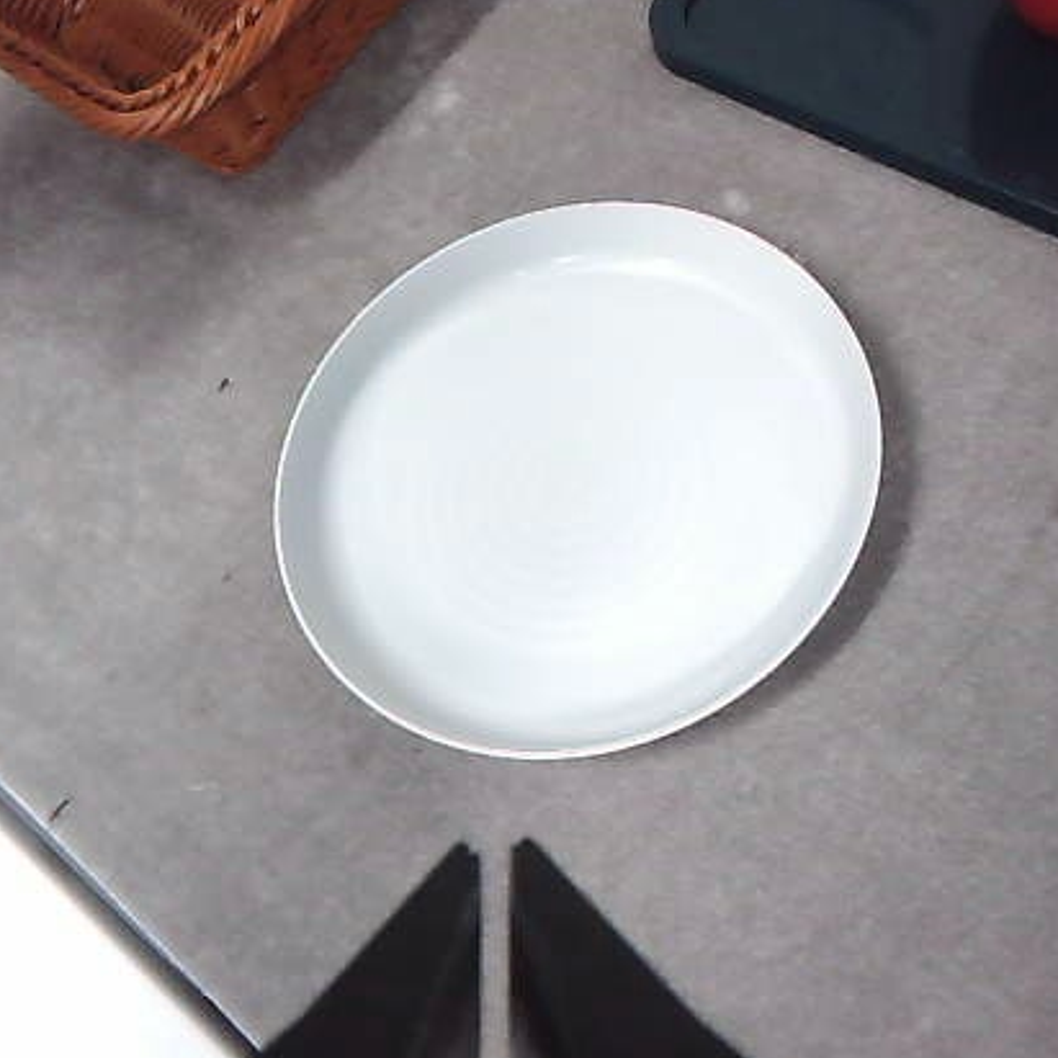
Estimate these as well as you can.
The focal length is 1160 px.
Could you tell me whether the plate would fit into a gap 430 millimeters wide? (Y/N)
Y
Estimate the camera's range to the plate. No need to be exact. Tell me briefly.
Estimated at 363 millimeters.
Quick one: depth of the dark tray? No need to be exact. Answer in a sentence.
I'd estimate 374 millimeters.
